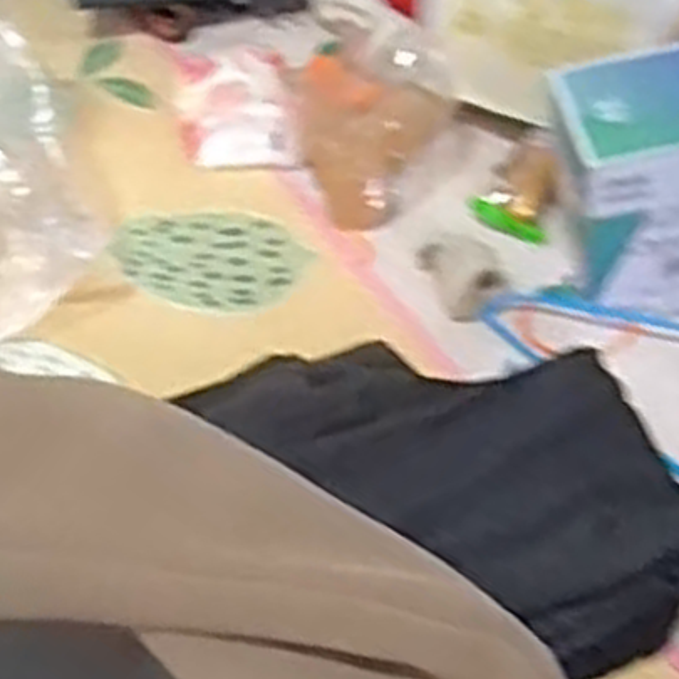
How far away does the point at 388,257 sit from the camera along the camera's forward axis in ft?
3.262

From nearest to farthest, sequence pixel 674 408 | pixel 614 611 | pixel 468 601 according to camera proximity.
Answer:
pixel 468 601, pixel 614 611, pixel 674 408

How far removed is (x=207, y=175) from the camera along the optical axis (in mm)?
1028

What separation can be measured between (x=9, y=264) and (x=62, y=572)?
305mm

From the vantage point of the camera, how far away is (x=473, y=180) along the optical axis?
1.062 metres

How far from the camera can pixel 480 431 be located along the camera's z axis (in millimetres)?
786

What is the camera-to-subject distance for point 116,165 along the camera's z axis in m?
1.013

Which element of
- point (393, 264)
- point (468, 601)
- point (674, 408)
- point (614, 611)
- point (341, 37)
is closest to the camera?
point (468, 601)

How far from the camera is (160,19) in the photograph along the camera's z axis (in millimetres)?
1175

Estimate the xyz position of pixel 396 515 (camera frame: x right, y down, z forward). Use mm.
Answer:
(33, 101, 721)

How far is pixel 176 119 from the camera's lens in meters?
1.068

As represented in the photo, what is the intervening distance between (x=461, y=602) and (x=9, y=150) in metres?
0.484

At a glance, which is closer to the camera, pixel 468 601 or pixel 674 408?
pixel 468 601

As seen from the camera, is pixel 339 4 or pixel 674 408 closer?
pixel 674 408

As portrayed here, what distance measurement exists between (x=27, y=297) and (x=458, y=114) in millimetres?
411

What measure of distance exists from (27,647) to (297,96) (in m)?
0.559

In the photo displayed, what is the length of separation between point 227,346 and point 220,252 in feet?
0.273

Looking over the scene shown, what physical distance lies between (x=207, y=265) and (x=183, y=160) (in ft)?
0.403

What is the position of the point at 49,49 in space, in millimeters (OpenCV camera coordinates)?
(-259, -258, 1135)

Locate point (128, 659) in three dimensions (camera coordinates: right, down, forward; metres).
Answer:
(-0.109, 0.165, 0.636)

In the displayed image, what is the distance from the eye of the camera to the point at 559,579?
717 mm

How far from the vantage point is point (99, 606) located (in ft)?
2.114

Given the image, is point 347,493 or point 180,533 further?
point 347,493
